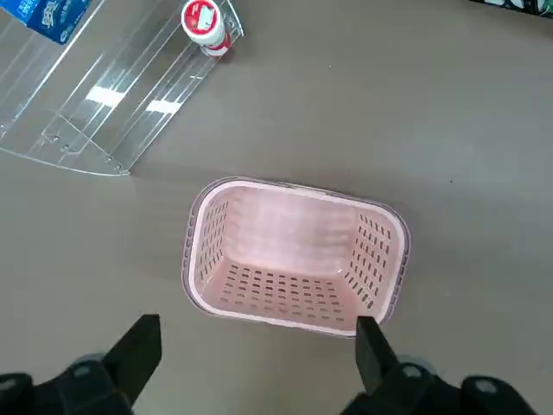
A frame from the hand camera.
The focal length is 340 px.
Q1. Find a small red-capped bottle. Give the pixel, then the depth in centimeters. Answer "not visible" if you can't see it.
A1. (202, 20), 45 cm

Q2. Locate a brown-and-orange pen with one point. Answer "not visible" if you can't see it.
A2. not visible

Q3. From where this photo was taken, how far away is point (204, 212)?
A3. 44 cm

Q4. From point (534, 37), how far is point (260, 300)?
A4. 64 cm

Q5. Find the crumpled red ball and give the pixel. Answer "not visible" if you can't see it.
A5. not visible

